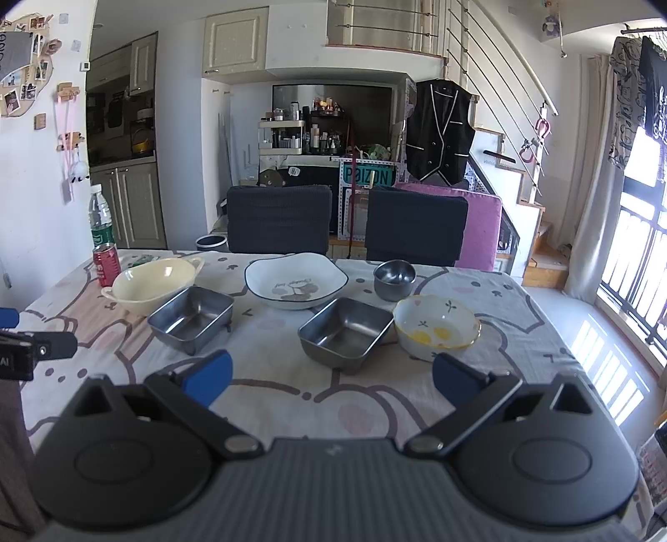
Taking depth into account, pixel column 224, row 142 and pixel column 427, row 46 are 1.82 meters apart.
From where the picture was taken, pixel column 412, row 113 is about 1.80 meters away.
Between pixel column 199, row 283 and pixel column 523, row 247, the one more in the foreground is pixel column 199, row 283.
The distance between the camera and pixel column 327, row 93 comes out to 2.19 meters.
Looking at pixel column 419, row 90 and pixel column 224, row 142, what sits nearer the lens is pixel column 419, row 90.
